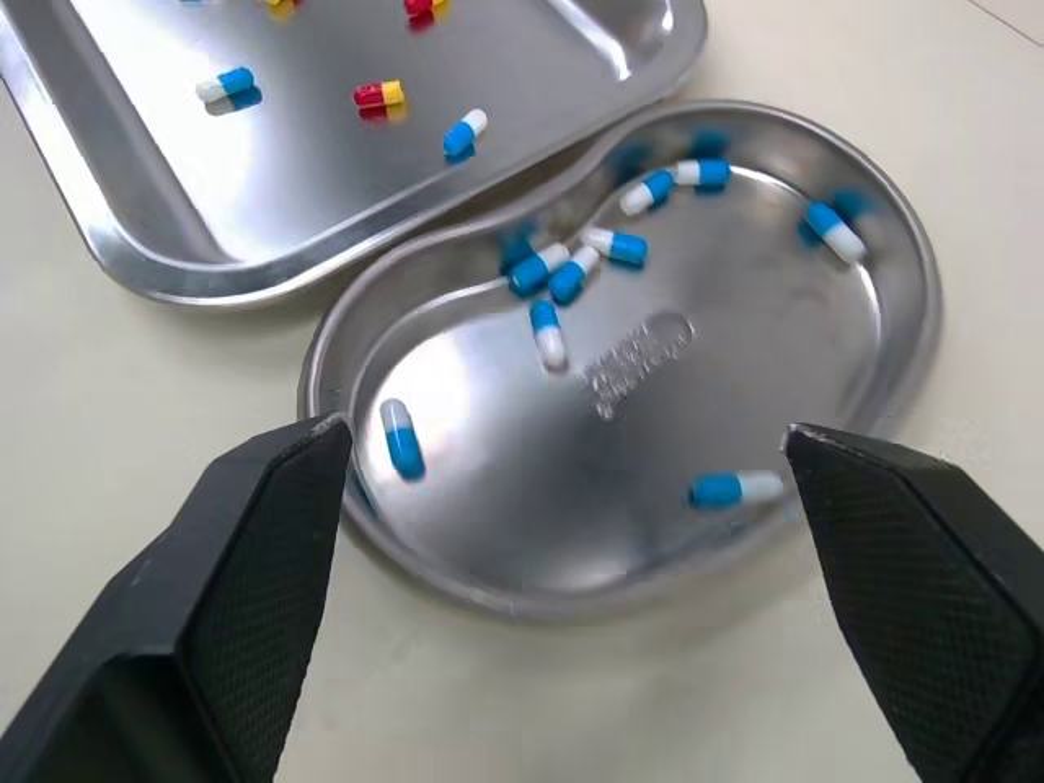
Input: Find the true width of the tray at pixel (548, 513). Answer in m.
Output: 0.111 m
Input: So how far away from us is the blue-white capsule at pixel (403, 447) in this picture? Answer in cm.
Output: 16.7 cm
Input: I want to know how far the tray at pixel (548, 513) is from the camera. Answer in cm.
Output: 16.6 cm
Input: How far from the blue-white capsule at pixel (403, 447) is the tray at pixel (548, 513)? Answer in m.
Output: 0.041 m
